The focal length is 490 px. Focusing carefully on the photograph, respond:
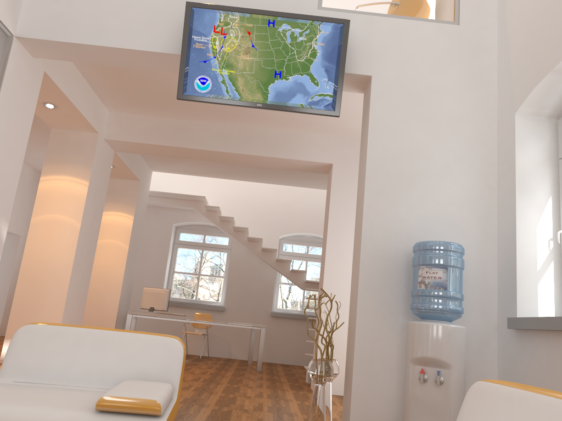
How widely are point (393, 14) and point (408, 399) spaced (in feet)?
10.8

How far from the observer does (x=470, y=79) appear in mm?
4319

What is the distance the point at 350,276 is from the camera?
634cm

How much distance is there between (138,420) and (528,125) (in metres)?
3.56

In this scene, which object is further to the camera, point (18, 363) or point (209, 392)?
point (209, 392)

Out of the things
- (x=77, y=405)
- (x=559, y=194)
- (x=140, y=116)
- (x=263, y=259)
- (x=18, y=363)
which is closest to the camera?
(x=77, y=405)

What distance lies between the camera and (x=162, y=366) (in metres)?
2.61

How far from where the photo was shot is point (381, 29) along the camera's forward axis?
4.40 metres

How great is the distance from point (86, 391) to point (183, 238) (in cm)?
1014

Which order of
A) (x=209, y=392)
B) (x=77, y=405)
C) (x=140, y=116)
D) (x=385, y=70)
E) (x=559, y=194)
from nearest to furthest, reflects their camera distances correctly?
1. (x=77, y=405)
2. (x=559, y=194)
3. (x=385, y=70)
4. (x=209, y=392)
5. (x=140, y=116)

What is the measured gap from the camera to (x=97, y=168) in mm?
6524

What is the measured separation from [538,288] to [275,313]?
6860 millimetres

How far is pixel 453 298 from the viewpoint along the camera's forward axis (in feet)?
11.3

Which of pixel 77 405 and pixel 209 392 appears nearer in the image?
pixel 77 405

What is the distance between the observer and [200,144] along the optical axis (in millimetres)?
6670

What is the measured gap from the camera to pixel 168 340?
2.69 m

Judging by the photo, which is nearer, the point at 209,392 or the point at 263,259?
the point at 209,392

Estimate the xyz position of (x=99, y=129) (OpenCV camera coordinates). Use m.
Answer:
(-2.41, -1.07, 6.46)

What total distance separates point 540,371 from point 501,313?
650 millimetres

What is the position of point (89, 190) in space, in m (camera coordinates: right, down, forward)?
(-2.49, -0.26, 6.32)

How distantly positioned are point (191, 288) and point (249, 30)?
902cm

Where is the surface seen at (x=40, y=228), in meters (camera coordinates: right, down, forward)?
(-3.03, 0.22, 6.14)

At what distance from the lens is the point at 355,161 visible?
6.70 metres
